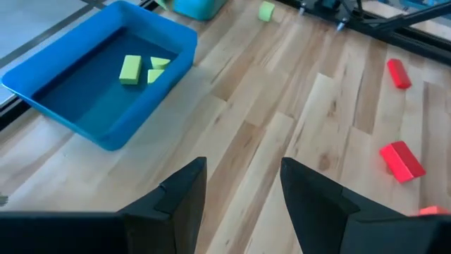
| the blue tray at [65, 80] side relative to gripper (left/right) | Left |
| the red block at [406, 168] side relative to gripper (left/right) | Right |
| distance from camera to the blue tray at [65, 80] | 405 mm |
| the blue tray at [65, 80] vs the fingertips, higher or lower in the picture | Higher |
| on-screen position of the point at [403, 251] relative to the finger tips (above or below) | Below |
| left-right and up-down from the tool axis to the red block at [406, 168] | Right: 273 mm / down: 125 mm |
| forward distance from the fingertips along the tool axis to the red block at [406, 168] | 220 mm |
